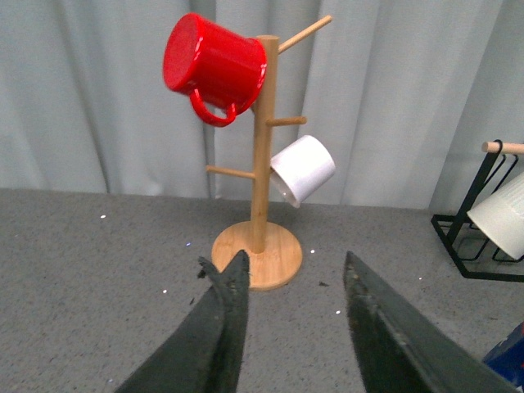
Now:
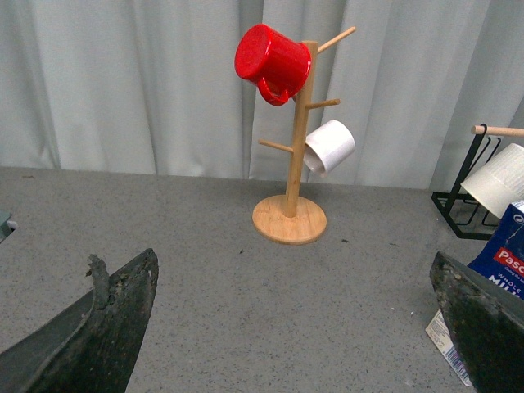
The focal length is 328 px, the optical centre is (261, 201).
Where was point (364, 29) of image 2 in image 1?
[348, 19]
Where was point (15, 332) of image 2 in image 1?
out of view
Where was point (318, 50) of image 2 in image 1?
[280, 48]
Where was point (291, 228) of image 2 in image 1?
[256, 269]
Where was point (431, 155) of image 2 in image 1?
[432, 171]
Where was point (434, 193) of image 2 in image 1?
[435, 216]
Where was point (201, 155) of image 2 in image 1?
[156, 172]
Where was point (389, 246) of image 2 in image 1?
hidden
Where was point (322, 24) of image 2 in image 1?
[296, 12]
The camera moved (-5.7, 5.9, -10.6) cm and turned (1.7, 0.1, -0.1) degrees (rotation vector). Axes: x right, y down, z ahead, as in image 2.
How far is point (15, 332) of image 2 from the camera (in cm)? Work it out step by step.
Match in image 1: out of view, so can't triangulate
Depth ≈ 37.5 cm
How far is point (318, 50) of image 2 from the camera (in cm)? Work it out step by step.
Match in image 1: (280, 48)
Lens distortion: small
Without the rotation = (280, 48) rotated by (-1.7, -0.1, 0.1) degrees = (279, 60)
Parallax in x = 279 − 318 = -39 px
Pixels from centre = 279 − 261 = 18 px
Depth = (focal length × move right − pixels from centre × move ahead) / parallax = (328 × (-5.7) − 18 × (-10.6)) / (-39) = (-1869.6 − (-190.8)) / (-39) = -1678.8 / (-39) = 43.0 cm
